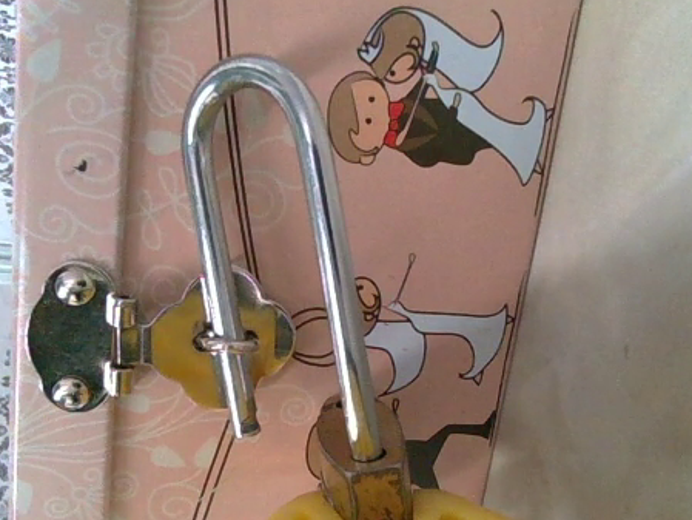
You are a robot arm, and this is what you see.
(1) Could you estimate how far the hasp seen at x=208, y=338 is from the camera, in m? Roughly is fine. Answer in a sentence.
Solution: The picture puts the hasp seen at x=208, y=338 at a depth of 0.10m.
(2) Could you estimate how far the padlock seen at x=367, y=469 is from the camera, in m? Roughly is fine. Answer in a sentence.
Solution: The picture puts the padlock seen at x=367, y=469 at a depth of 0.08m.
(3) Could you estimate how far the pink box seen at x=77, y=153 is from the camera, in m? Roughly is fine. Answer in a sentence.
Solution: The picture puts the pink box seen at x=77, y=153 at a depth of 0.10m.
